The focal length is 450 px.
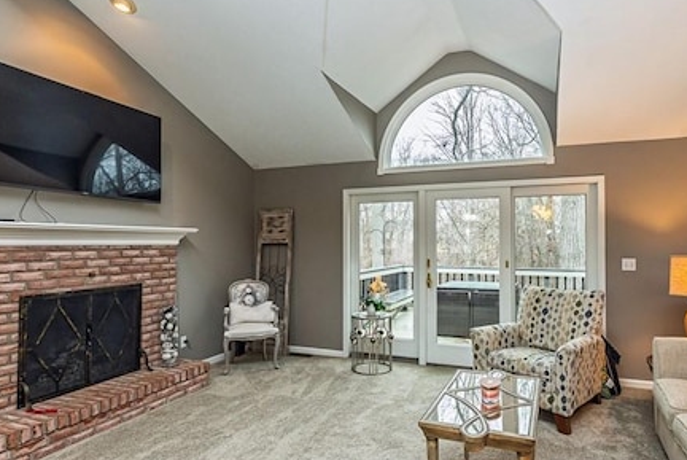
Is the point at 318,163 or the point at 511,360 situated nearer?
the point at 511,360

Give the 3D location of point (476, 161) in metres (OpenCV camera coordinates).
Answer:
(1.38, -0.70, 4.60)

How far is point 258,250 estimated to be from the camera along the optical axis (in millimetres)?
5569

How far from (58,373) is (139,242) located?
119cm

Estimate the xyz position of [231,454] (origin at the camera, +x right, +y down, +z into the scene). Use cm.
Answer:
(-68, 138, 282)

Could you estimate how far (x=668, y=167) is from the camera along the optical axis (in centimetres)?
379

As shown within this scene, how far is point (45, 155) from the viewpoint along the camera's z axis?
3.40 meters

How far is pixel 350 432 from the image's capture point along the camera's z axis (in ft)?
10.2

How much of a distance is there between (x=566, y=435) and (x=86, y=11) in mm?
4818

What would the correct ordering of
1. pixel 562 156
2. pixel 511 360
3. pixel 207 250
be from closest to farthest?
1. pixel 511 360
2. pixel 562 156
3. pixel 207 250

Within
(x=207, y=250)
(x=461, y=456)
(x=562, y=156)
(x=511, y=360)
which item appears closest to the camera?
(x=461, y=456)

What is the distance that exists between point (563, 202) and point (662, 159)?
88 centimetres

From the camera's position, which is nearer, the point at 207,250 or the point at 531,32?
the point at 531,32

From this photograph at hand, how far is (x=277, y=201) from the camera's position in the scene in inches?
222

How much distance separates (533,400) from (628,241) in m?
2.41

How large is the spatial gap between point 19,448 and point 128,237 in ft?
5.69

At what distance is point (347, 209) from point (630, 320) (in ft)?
10.0

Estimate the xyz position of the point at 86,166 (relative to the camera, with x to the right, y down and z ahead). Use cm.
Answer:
(-198, -49, 370)

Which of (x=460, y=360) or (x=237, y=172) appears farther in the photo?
(x=237, y=172)

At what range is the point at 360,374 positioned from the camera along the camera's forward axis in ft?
14.7

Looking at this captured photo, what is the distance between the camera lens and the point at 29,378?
325cm

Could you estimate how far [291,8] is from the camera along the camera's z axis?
350 centimetres

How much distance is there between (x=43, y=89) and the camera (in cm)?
338
